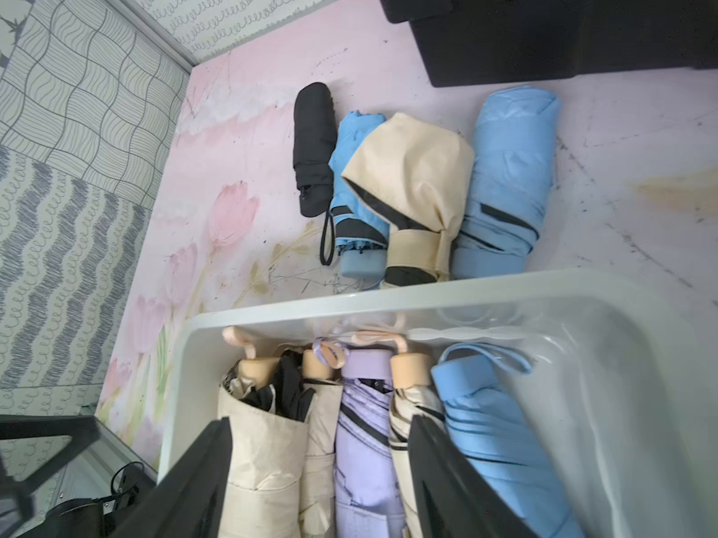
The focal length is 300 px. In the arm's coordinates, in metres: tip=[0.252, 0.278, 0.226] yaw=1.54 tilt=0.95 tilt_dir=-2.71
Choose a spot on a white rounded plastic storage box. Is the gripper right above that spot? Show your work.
White rounded plastic storage box: at (650, 438)
Going straight down, the gripper lands at: (434, 406)
Gap right in the image: about 0.100 m
Gap up in the image: about -0.005 m
Image right, in the arm's axes = (cos(yaw), sin(yaw)) = (cos(1.54), sin(1.54)) = (0.031, 1.000)
Image up, in the arm's axes = (-sin(yaw), cos(yaw)) = (-1.000, 0.031)
Move = gap right * image right + gap up * image up = 0.100 * (0.031, 1.000) + (-0.005) * (-1.000, 0.031) = (0.008, 0.100) m
Target = tip + move = (0.252, 0.278) + (0.008, 0.100) = (0.260, 0.378) m
Distance to move = sqrt(0.008^2 + 0.100^2) = 0.100 m
Lined up (within 0.02 m)? 0.100 >= 0.02, so no
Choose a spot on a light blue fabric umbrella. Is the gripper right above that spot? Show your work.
Light blue fabric umbrella: at (492, 436)
Going straight down, the gripper lands at: (434, 406)
Gap right in the image: about 0.036 m
Gap up in the image: about -0.015 m
Image right, in the arm's axes = (cos(yaw), sin(yaw)) = (cos(1.54), sin(1.54)) = (0.031, 1.000)
Image up, in the arm's axes = (-sin(yaw), cos(yaw)) = (-1.000, 0.031)
Move = gap right * image right + gap up * image up = 0.036 * (0.031, 1.000) + (-0.015) * (-1.000, 0.031) = (0.016, 0.036) m
Target = tip + move = (0.252, 0.278) + (0.016, 0.036) = (0.268, 0.314) m
Distance to move = sqrt(0.016^2 + 0.036^2) = 0.039 m
Lined up (within 0.02 m)? 0.039 >= 0.02, so no
